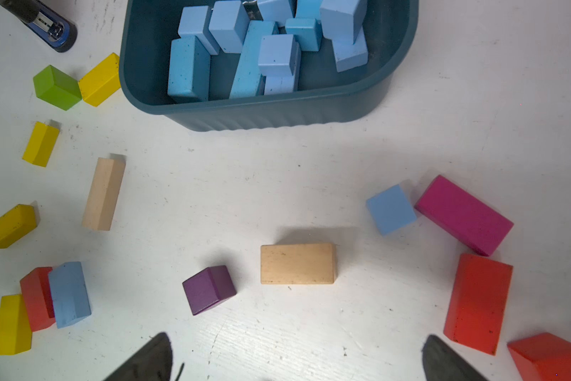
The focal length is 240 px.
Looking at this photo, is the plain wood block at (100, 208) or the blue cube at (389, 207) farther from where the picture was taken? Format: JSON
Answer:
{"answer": "plain wood block"}
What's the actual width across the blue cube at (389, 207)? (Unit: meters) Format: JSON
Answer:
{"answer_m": 0.030}
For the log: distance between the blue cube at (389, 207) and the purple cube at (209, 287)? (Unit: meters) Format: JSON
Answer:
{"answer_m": 0.162}
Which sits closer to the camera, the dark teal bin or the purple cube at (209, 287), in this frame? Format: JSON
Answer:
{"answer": "dark teal bin"}
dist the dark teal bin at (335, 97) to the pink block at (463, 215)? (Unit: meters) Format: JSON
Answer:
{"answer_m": 0.126}
